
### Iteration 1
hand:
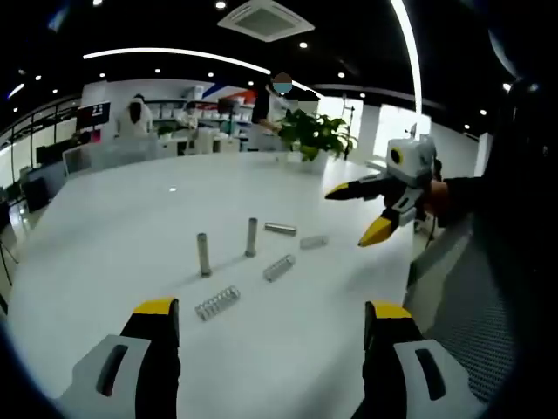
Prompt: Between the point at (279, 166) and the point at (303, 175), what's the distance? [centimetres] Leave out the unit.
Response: 20.1

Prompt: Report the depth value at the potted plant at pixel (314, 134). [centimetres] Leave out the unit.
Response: 77.6

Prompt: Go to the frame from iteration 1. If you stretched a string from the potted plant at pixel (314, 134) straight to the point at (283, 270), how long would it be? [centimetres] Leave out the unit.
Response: 71.1

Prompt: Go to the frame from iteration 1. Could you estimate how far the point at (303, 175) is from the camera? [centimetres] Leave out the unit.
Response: 80.7


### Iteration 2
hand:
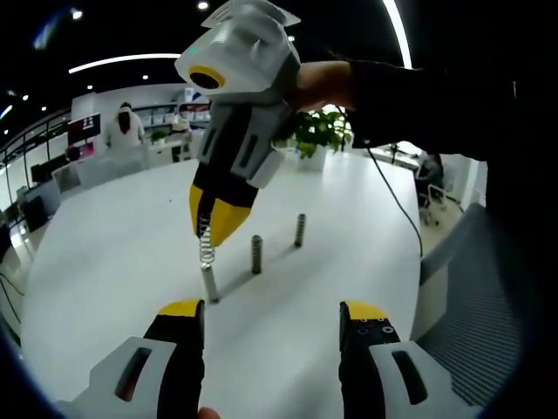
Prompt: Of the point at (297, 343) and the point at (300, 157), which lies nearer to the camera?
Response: point at (297, 343)

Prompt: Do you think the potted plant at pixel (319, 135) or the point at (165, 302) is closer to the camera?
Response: point at (165, 302)

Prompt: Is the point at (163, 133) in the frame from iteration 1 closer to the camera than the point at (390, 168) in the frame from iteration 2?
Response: no

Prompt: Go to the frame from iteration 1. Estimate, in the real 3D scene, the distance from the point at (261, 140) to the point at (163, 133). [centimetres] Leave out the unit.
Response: 255.9

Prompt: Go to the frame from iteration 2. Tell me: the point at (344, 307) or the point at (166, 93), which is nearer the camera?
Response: point at (344, 307)

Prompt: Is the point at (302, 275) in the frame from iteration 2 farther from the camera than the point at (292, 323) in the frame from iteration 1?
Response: yes

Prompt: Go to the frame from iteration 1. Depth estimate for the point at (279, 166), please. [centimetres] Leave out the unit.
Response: 95.4

